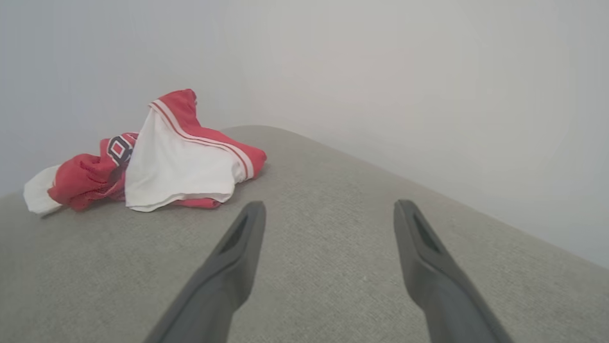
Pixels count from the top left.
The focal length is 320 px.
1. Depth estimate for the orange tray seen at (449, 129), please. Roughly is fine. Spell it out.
No orange tray visible
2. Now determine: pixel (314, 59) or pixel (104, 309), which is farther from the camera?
Pixel (314, 59)
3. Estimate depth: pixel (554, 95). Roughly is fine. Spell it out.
Fifteen inches
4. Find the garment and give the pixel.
(169, 162)
